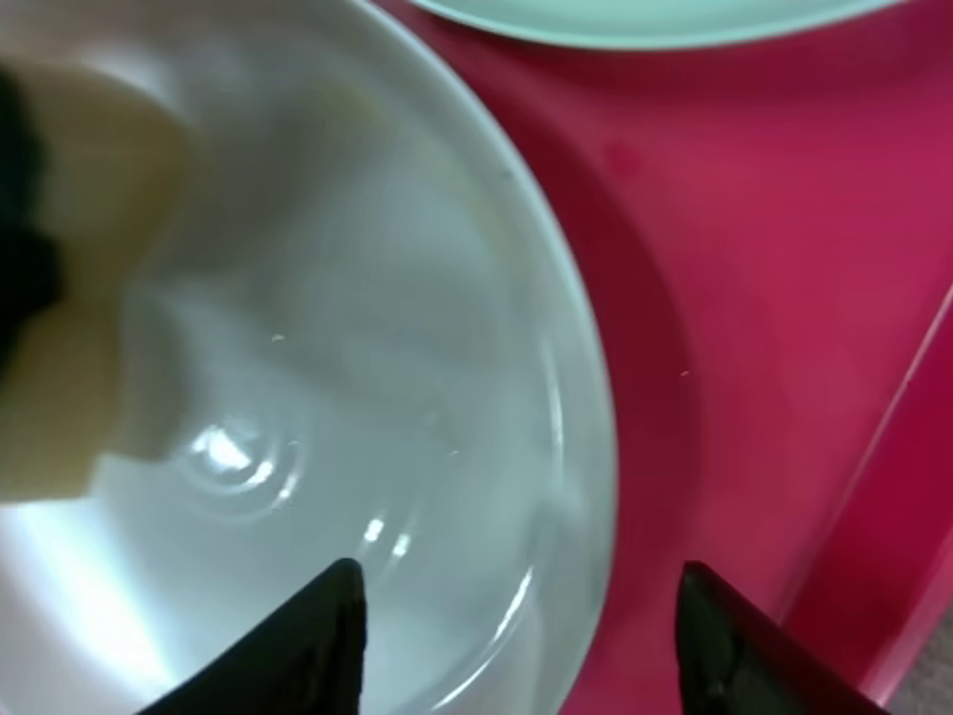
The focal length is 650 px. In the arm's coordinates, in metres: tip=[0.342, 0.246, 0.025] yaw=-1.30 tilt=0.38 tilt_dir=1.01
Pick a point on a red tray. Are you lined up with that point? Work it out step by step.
Red tray: pixel (854, 195)
Going straight down, the gripper lands at: (554, 525)
Error right in the picture ≈ 0.047 m
Error up in the picture ≈ 0.058 m
Picture right, in the arm's axes = (cos(yaw), sin(yaw)) = (cos(-1.30), sin(-1.30)) = (0.267, -0.964)
Picture up, in the arm's axes = (-sin(yaw), cos(yaw)) = (0.964, 0.267)
Move = error right · picture right + error up · picture up = 0.047 · (0.267, -0.964) + 0.058 · (0.964, 0.267) = (0.068, -0.030) m
New position = tip + move = (0.342, 0.246) + (0.068, -0.030) = (0.410, 0.216) m
Length of the move = √(0.068² + (-0.030)²) = 0.074 m
Lined up (within 0.02 m)? 0.074 ≥ 0.02, so no
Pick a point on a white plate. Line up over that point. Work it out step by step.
White plate: pixel (360, 320)
Going straight down, the gripper lands at: (554, 525)
Error right in the picture ≈ -0.040 m
Error up in the picture ≈ 0.036 m
Picture right, in the arm's axes = (cos(yaw), sin(yaw)) = (cos(-1.30), sin(-1.30)) = (0.267, -0.964)
Picture up, in the arm's axes = (-sin(yaw), cos(yaw)) = (0.964, 0.267)
Move = error right · picture right + error up · picture up = -0.040 · (0.267, -0.964) + 0.036 · (0.964, 0.267) = (0.024, 0.048) m
New position = tip + move = (0.342, 0.246) + (0.024, 0.048) = (0.366, 0.294) m
Length of the move = √(0.024² + 0.048²) = 0.054 m
Lined up before moving (within 0.02 m)? 0.054 ≥ 0.02, so no
